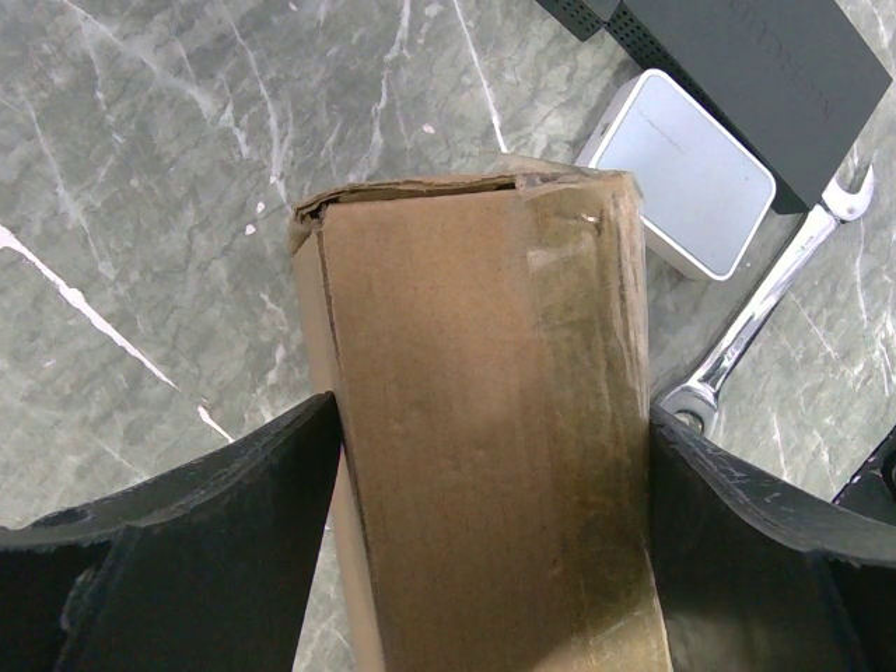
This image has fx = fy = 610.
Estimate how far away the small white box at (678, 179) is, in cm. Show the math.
Real span ≈ 10.6 cm
Endpoints: (606, 112), (747, 244)
Span in pixels = √((747 - 606)² + (244 - 112)²) = 193 px
Distance from the camera = focal length × real span / span in pixels = 610 × 10.6 / 193 = 33.5 cm
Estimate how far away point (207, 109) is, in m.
0.251
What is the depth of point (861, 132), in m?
0.383
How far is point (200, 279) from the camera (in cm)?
25.7
